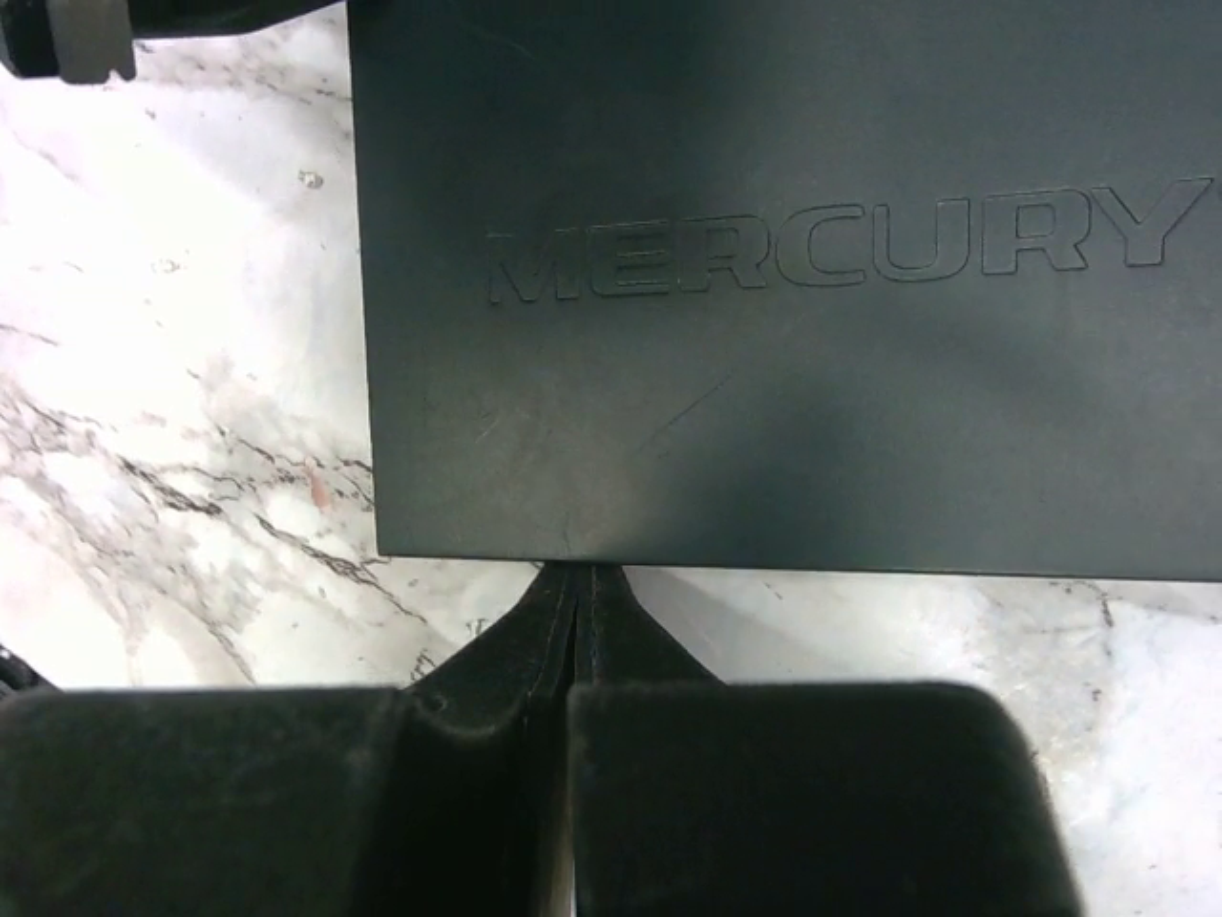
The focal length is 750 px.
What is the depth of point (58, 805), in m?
0.03
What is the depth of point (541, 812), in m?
0.06
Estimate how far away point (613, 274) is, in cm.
12.1
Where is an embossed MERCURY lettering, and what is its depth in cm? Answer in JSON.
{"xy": [1033, 230], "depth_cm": 10.4}
